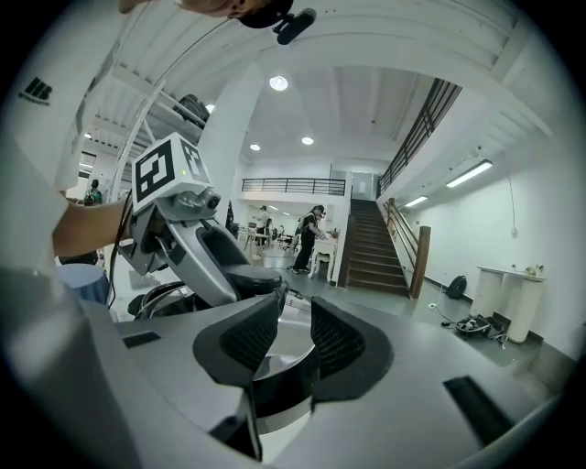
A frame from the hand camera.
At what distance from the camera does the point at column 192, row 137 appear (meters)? Roughly 0.97 meters
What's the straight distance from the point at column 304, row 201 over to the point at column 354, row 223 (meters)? Roughly 4.57 meters
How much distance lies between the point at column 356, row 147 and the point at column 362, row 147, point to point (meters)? Roughly 0.27 meters
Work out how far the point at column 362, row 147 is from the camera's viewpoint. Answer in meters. Roughly 5.80 meters
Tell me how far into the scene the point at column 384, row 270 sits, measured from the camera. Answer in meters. Roughly 2.48 meters
